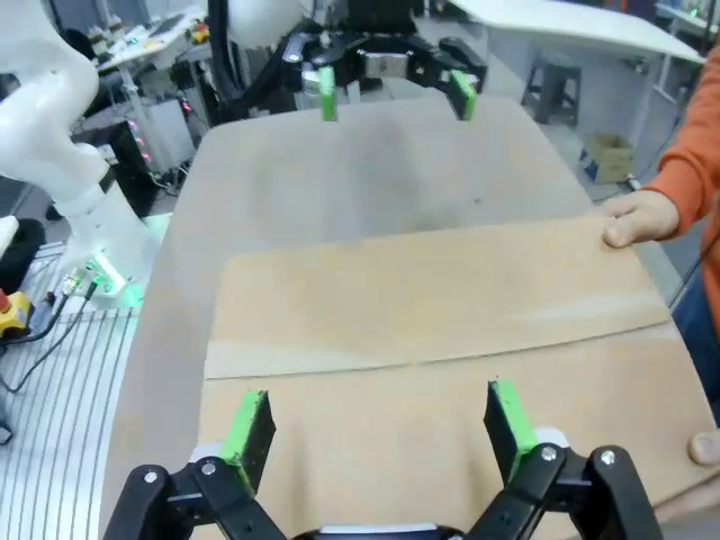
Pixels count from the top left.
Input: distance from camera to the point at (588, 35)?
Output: Roughly 1081 mm
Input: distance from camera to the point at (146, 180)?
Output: Roughly 1905 mm
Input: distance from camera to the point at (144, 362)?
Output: Roughly 385 mm
